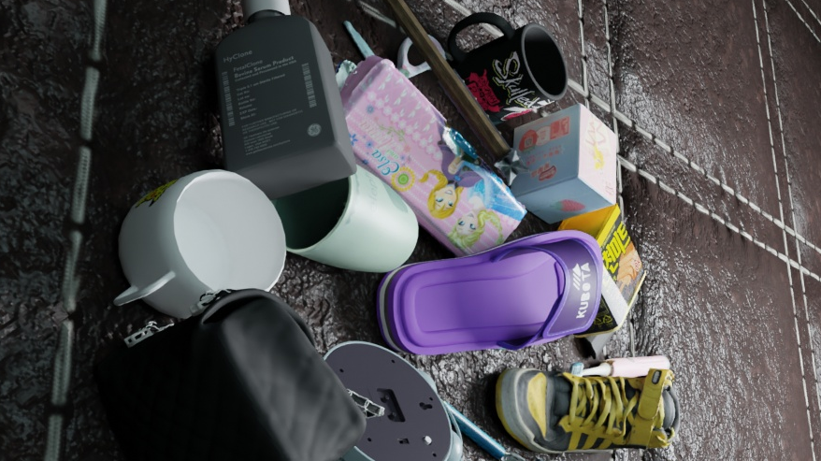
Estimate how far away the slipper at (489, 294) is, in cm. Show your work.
Edge pixels: (379, 326), (603, 274)
Real span parallel to the image plane ≈ 21.4 cm
Span in the image = √((603 − 379)² + (326 − 274)²) = 230 px
Focal length ≈ 860 px
Distance = focal length × real span / span in the image = 860 × 21.4 / 230 = 80.0 cm
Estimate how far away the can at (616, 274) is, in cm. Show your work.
Edge pixels: (591, 211), (617, 329)
Real span parallel to the image plane ≈ 14.0 cm
Span in the image = √((617 − 591)² + (329 − 211)²) = 121 px
Distance = focal length × real span / span in the image = 860 × 14.0 / 121 = 99.5 cm
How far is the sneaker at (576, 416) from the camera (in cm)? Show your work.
Edge pixels: (496, 410), (679, 410)
Real span parallel to the image plane ≈ 19.2 cm
Span in the image = 679 − 496 = 183 px
Distance = focal length × real span / span in the image = 860 × 19.2 / 183 = 90.2 cm
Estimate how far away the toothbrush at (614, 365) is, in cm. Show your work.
Edge pixels: (569, 371), (671, 365)
Real span parallel to the image plane ≈ 12.4 cm
Span in the image = √((671 − 569)² + (371 − 365)²) = 102 px
Distance = focal length × real span / span in the image = 860 × 12.4 / 102 = 104.5 cm
